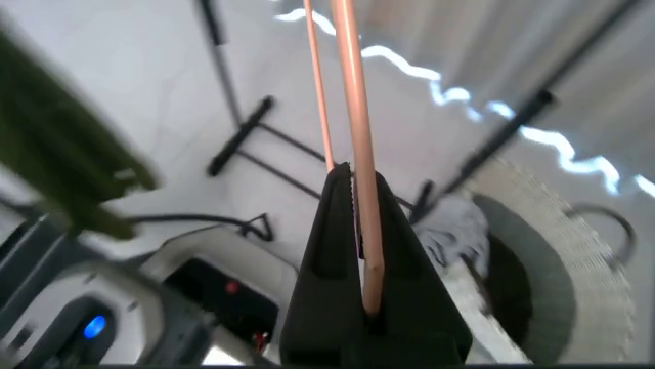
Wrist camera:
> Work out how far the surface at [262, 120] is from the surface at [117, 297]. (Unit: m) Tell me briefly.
The distance of the surface at [262, 120] from the surface at [117, 297] is about 1.058 m.
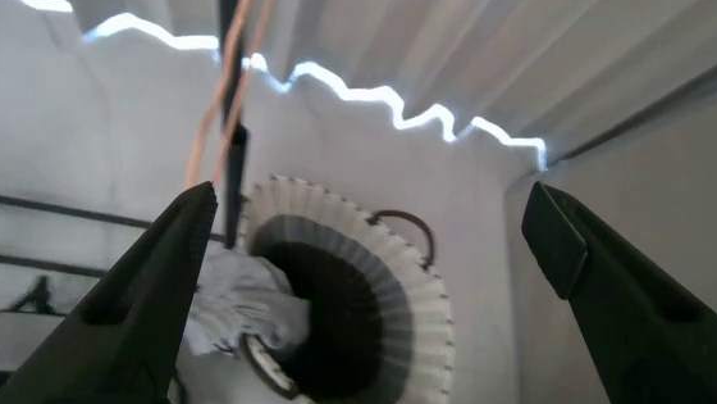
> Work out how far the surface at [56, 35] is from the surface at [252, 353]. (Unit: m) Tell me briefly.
The distance of the surface at [56, 35] from the surface at [252, 353] is about 1.164 m.
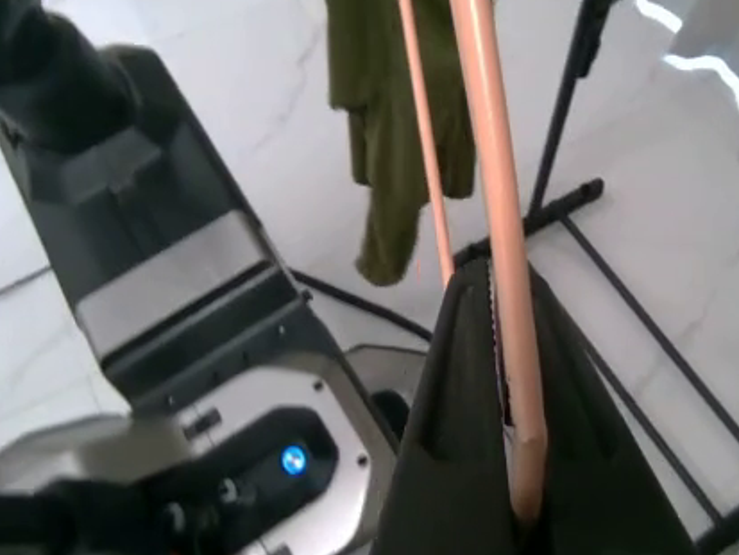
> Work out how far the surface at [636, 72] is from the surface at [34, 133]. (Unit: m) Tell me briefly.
The distance of the surface at [636, 72] from the surface at [34, 133] is about 1.441 m.
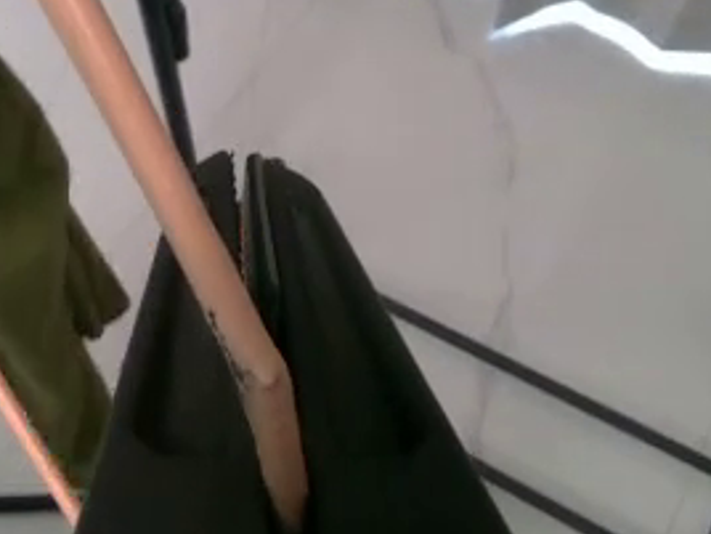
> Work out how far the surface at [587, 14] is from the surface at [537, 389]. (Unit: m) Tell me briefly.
The distance of the surface at [587, 14] from the surface at [537, 389] is about 0.649 m.
